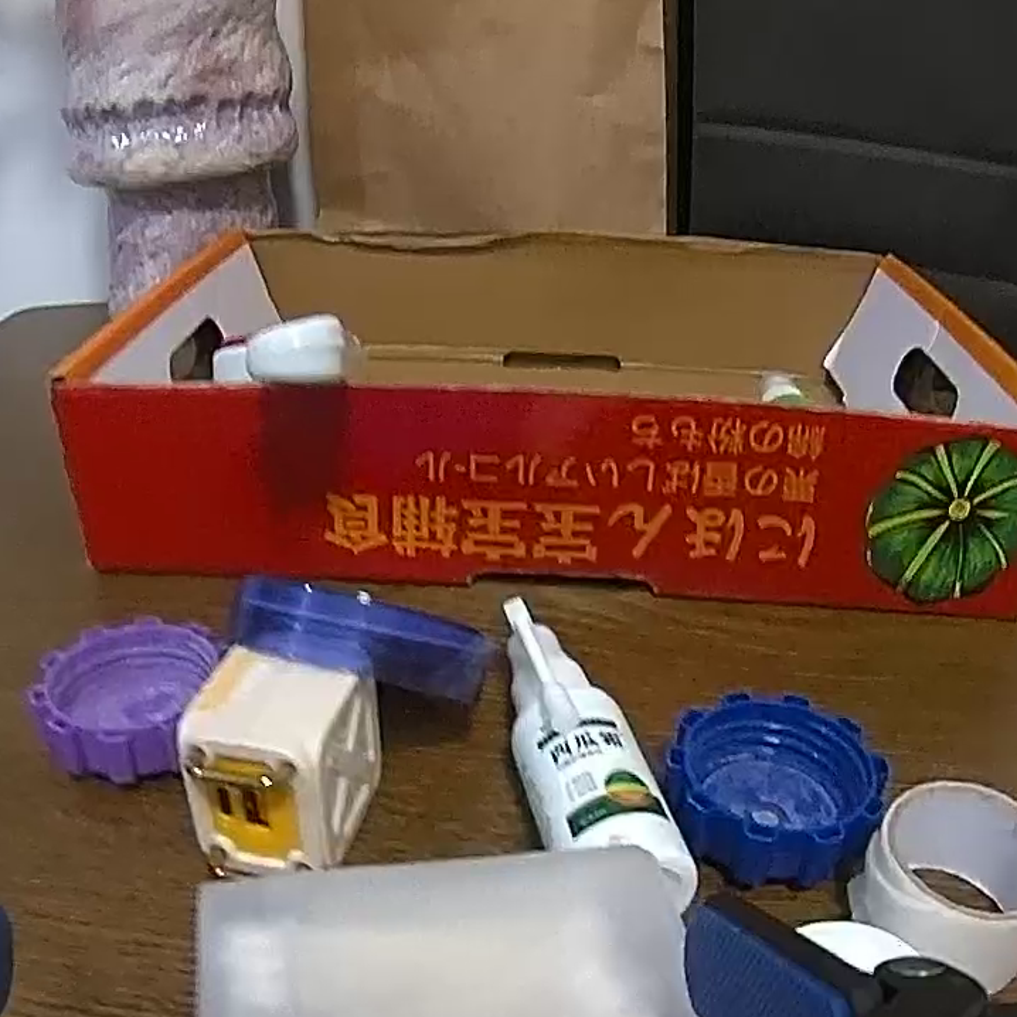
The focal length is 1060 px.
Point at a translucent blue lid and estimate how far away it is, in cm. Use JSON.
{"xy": [337, 628], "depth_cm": 23.8}
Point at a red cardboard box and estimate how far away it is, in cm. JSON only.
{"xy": [557, 404], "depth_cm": 28.9}
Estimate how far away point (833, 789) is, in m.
0.23
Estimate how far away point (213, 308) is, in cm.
44.3
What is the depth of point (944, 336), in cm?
36.5
